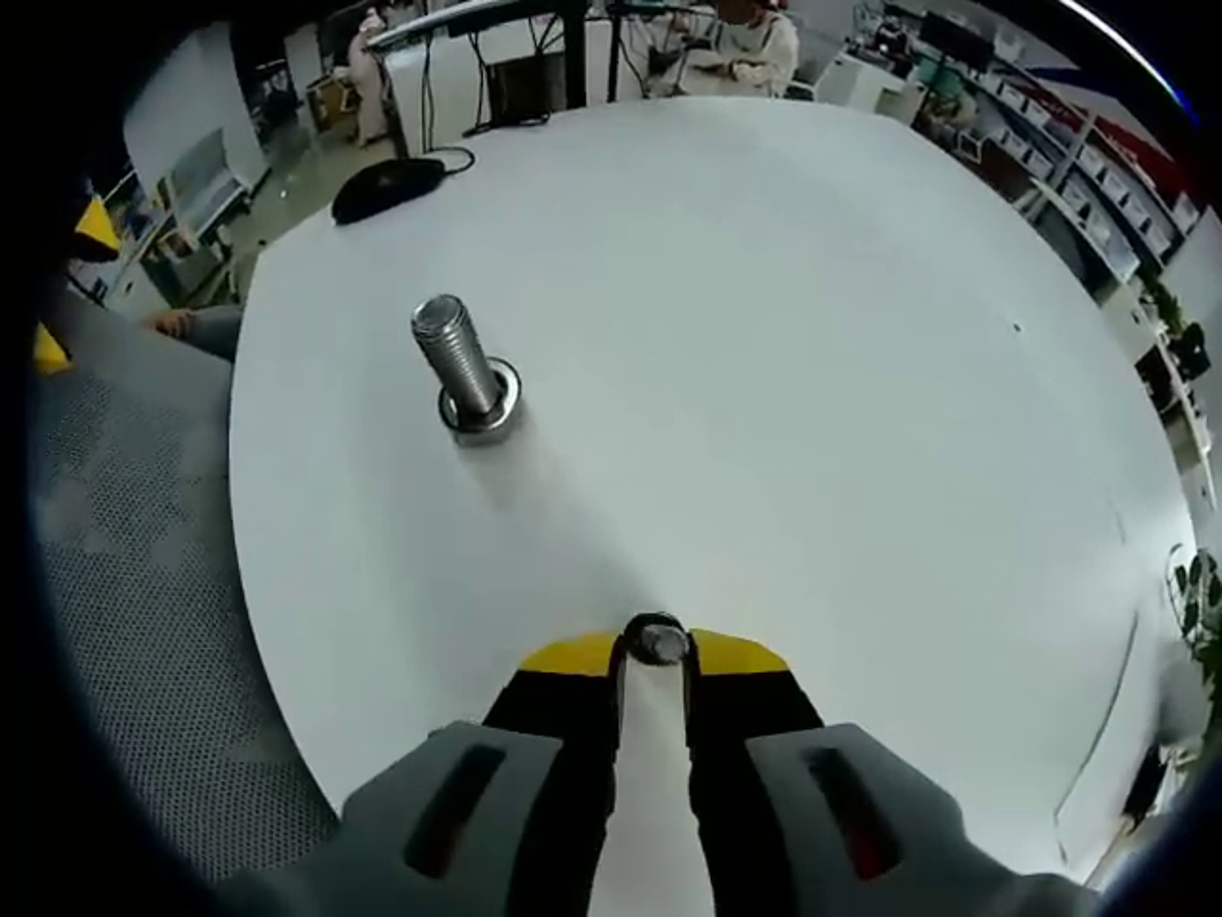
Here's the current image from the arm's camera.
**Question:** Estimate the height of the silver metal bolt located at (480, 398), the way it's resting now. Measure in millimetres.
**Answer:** 67 millimetres

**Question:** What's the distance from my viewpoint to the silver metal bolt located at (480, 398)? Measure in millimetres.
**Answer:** 143 millimetres

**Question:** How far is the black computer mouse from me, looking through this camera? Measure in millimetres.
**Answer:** 230 millimetres

